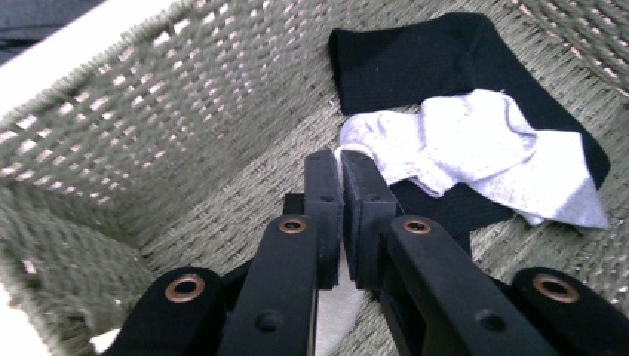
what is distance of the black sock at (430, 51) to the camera 26.8 centimetres
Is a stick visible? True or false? false
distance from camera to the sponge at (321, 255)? I don't see a sponge.
